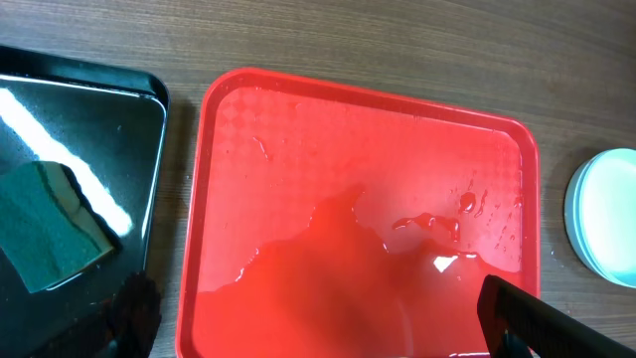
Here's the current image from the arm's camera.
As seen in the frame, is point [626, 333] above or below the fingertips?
In the frame, point [626, 333] is below the fingertips.

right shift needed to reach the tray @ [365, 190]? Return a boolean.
true

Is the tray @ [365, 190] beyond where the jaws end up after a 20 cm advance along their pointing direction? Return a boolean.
true

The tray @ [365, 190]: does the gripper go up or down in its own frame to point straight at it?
You'd move down.

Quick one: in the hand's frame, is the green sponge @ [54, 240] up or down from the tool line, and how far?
Go 7.8 cm down.

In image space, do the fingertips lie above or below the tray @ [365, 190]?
In the picture, the fingertips are below the tray @ [365, 190].

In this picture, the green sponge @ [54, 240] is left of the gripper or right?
Left for the green sponge @ [54, 240].

